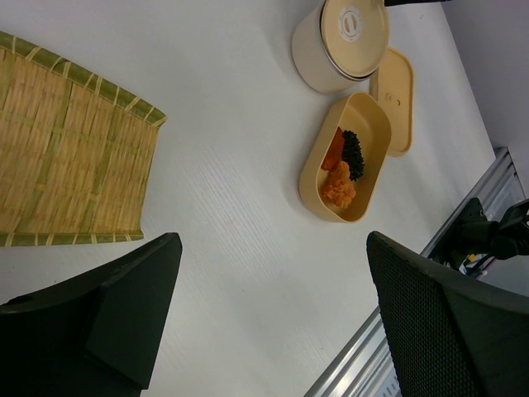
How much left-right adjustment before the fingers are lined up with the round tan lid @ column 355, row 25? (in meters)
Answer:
0.108 meters right
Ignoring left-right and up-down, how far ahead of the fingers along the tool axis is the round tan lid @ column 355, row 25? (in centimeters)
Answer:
36.0 centimeters
